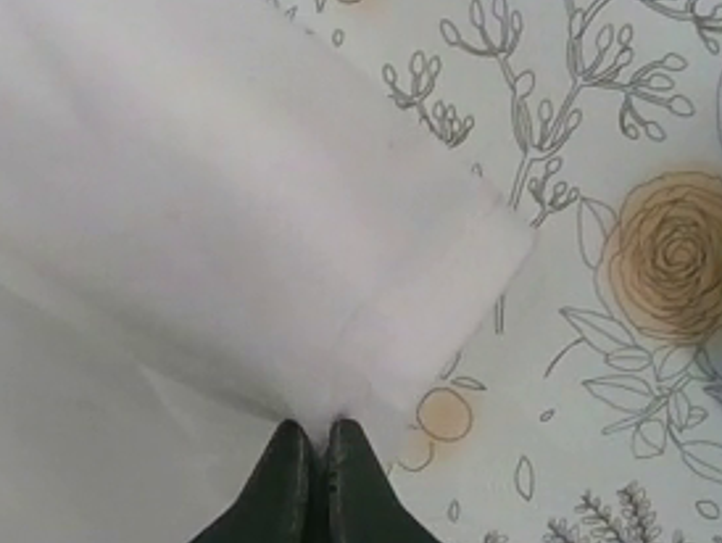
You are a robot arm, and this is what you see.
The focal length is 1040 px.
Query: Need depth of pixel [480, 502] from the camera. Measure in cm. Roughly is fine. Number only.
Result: 23
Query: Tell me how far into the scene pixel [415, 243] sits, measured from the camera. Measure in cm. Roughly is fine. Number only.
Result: 18
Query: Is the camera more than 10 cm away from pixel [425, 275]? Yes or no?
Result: Yes
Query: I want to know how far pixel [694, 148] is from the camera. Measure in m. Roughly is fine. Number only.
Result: 0.23
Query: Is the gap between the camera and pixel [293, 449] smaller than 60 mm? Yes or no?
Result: No
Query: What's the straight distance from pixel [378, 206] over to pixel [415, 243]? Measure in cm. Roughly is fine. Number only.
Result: 1
